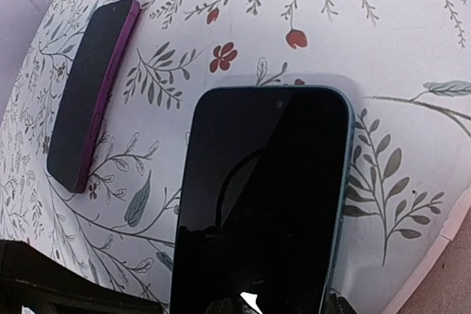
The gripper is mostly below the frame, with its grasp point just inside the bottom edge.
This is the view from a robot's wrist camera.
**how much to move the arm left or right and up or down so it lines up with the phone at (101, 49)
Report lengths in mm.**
127 millimetres to the left; 83 millimetres up

